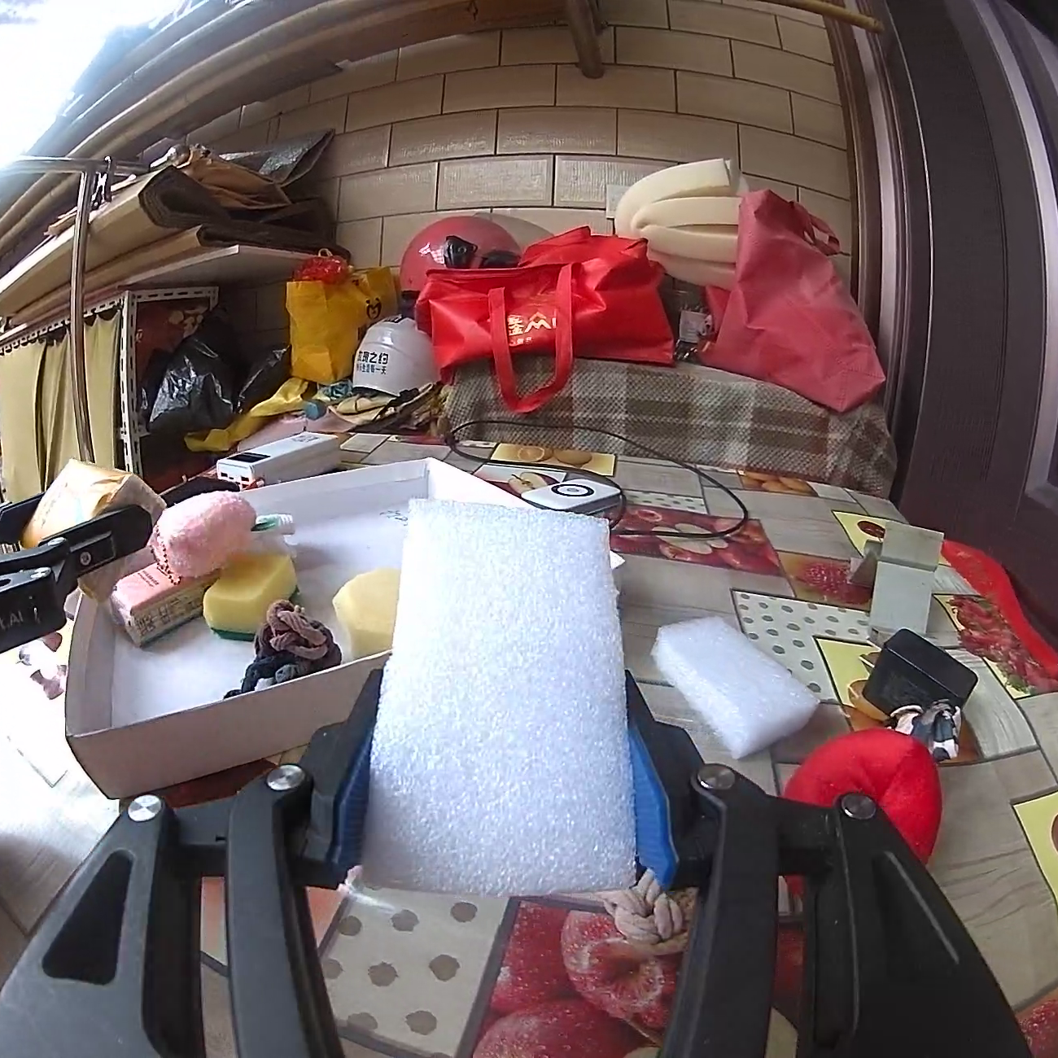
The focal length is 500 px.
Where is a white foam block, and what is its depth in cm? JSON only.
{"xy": [498, 762], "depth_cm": 9.1}
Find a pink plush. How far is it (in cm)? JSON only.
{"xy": [204, 531], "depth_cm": 25.0}
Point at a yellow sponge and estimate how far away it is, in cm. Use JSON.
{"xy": [236, 604], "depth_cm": 24.7}
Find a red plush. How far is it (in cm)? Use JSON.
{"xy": [887, 766], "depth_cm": 11.9}
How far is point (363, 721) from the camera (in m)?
0.093
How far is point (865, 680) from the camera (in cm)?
24.3
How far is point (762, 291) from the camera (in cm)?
58.1
